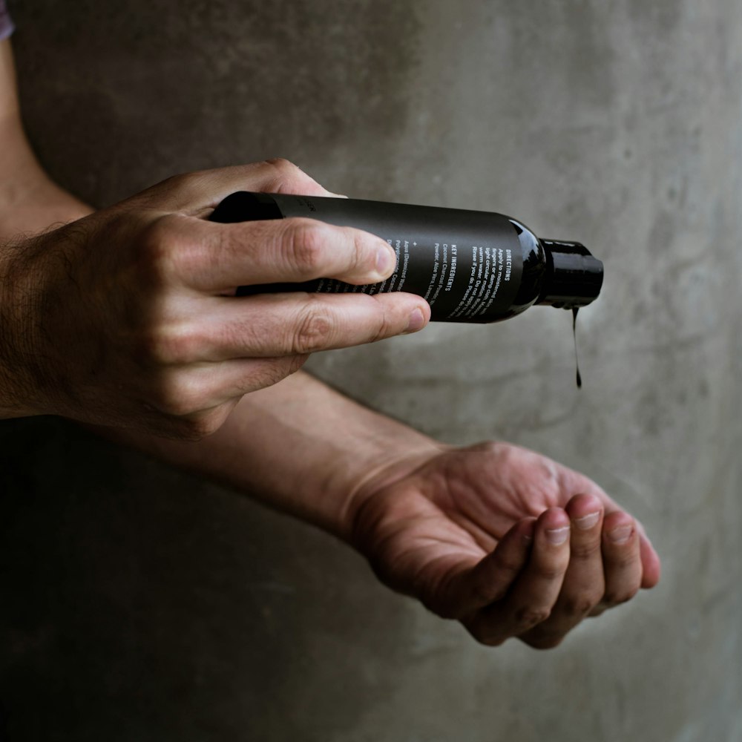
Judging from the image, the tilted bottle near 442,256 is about 6.0 inches long.
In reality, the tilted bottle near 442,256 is 1.7 inches wide.
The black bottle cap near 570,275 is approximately 1.1 inches in width.
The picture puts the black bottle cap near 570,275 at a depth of 20.0 inches.
